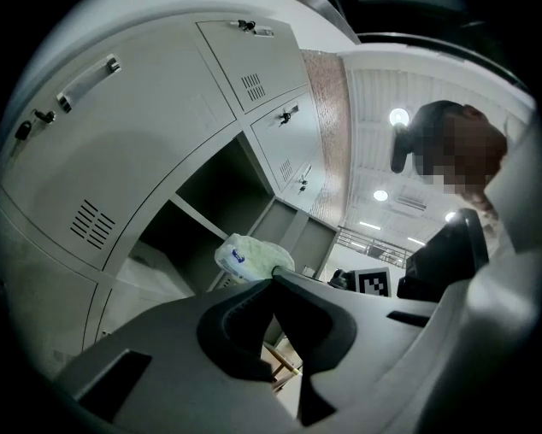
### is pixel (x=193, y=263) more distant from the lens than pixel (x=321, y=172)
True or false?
false

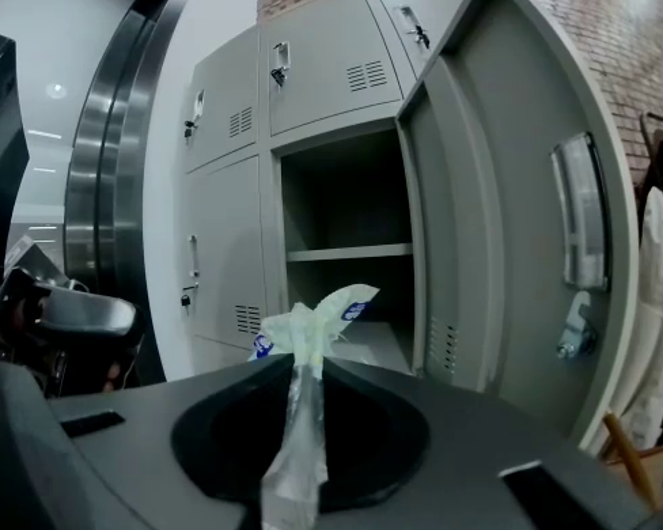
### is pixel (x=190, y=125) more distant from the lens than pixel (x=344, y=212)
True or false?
false

